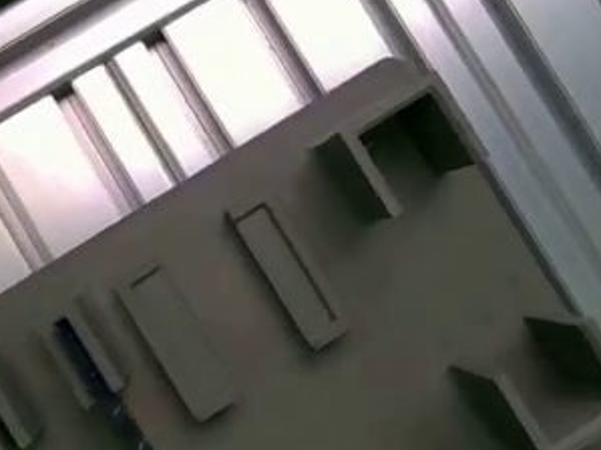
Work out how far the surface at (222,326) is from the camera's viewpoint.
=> 0.288m
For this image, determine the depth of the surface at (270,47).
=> 0.303m
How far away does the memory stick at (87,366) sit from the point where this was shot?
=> 0.258m
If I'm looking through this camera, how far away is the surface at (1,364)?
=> 0.268m
